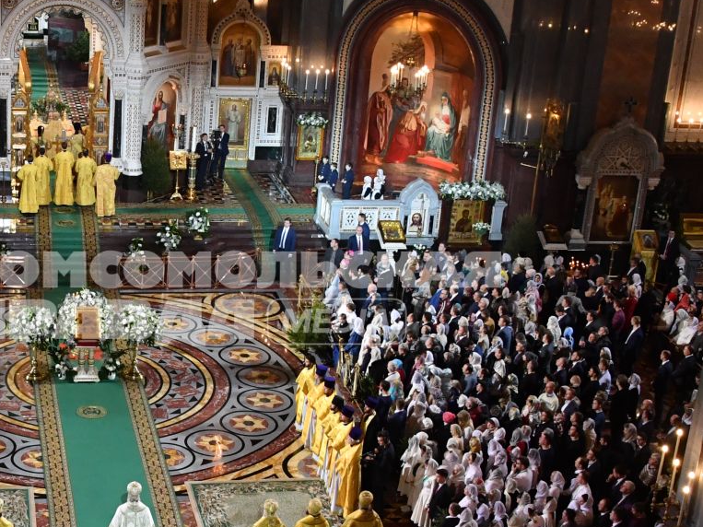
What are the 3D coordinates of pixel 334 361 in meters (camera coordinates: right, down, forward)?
(-0.24, 1.38, 21.14)

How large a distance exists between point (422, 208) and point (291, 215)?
281 centimetres

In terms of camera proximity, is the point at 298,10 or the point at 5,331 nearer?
the point at 5,331

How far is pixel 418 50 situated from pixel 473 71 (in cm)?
129

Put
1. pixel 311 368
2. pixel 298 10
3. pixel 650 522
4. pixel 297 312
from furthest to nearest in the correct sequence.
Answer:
1. pixel 298 10
2. pixel 297 312
3. pixel 311 368
4. pixel 650 522

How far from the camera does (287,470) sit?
721 inches

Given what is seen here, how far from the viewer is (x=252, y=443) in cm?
1894

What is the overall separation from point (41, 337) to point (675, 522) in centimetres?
943

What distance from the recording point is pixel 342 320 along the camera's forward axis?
21087 mm

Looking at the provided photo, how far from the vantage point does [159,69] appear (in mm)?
28371

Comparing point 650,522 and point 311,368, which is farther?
point 311,368

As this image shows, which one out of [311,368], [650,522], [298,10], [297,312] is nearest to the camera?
[650,522]

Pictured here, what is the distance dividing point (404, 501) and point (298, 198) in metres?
11.6

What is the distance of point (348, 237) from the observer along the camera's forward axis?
25984 millimetres

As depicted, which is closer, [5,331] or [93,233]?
[5,331]

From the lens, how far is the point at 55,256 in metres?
24.2

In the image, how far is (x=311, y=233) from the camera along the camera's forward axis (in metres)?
26.5

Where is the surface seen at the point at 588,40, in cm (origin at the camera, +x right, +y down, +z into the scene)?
(386, -369, 2551)

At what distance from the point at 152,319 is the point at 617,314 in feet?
21.0

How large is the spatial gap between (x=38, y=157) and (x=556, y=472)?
13971mm

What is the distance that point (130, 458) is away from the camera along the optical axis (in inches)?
717

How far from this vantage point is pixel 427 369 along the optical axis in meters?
18.3

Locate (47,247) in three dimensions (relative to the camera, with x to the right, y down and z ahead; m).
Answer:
(-5.09, -0.28, 24.64)
